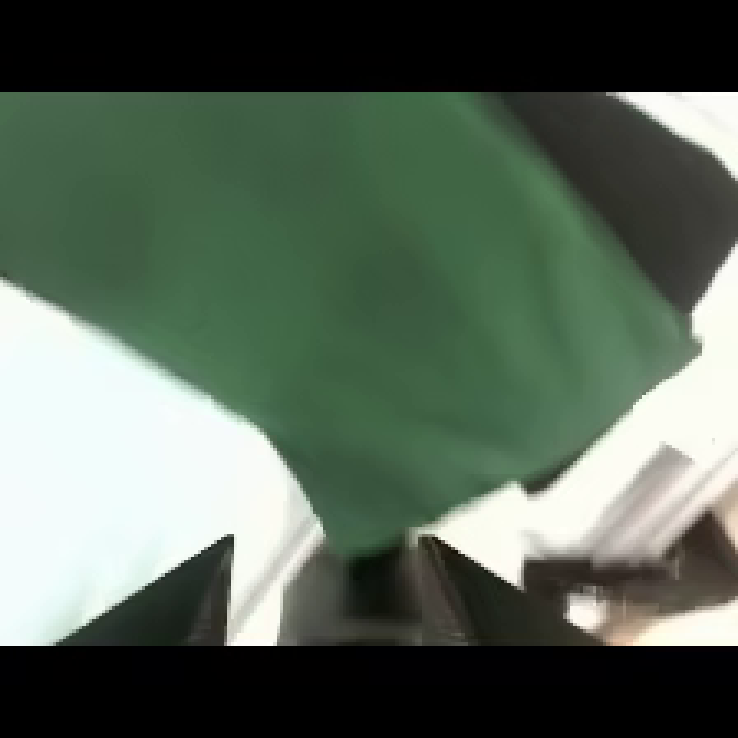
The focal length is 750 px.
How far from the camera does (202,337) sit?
0.35m

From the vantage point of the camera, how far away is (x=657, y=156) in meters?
0.32

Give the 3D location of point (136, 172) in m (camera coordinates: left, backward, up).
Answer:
(0.076, -0.313, 0.098)

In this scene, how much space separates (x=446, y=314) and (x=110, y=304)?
0.15m

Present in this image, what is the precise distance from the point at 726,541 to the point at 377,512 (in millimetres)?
201

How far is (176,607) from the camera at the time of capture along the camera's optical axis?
0.15m

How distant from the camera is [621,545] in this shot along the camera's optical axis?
1.424 feet

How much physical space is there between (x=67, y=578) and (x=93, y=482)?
70 mm

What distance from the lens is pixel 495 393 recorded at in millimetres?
364

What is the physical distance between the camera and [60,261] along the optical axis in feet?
1.10

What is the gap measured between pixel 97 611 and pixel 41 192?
0.26 meters

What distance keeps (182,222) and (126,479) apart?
6.25 inches

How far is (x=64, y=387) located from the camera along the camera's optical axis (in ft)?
1.29

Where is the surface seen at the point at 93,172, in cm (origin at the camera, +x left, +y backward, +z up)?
(9.4, -31.4, 9.9)

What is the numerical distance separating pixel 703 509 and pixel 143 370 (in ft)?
1.03

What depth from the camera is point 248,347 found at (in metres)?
0.35

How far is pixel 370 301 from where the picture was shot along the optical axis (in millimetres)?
344

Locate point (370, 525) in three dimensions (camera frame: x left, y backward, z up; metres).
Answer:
(-0.027, -0.399, -0.061)

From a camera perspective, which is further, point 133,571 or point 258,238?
point 133,571
